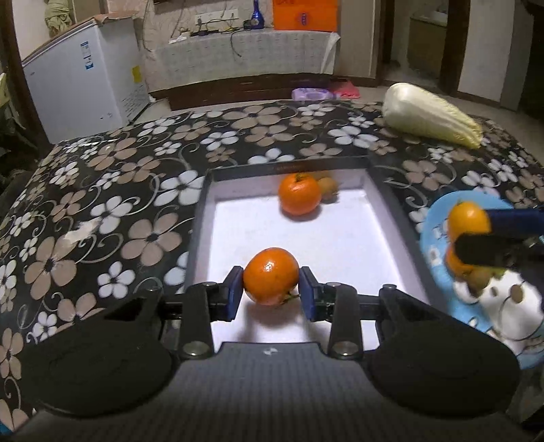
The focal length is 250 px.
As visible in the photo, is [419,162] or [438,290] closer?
[438,290]

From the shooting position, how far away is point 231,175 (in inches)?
10.32

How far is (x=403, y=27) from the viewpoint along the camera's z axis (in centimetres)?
234.5

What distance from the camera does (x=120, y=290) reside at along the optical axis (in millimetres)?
205

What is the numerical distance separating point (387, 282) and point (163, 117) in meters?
1.836

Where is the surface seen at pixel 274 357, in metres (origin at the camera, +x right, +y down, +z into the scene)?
(0.001, 0.037, 0.058)

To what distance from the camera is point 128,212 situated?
280 millimetres

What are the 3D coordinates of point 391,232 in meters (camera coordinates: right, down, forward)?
(0.110, 0.017, 0.214)

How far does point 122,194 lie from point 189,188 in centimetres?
10.3

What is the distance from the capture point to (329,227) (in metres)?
0.246

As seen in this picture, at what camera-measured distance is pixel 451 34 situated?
5.232 feet

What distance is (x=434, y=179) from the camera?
29.8 centimetres

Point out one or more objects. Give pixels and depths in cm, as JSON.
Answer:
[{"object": "white-lined box", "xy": [340, 238], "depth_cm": 23.5}, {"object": "round orange mandarin", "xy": [271, 275], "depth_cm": 14.2}, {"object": "black floral tablecloth", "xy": [119, 190], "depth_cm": 31.2}]

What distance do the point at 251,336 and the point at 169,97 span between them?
186.1 centimetres

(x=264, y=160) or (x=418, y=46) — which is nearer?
(x=264, y=160)

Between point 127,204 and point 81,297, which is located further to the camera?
point 127,204

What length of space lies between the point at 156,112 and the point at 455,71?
9.376 ft

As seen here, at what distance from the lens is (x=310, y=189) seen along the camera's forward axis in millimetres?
240
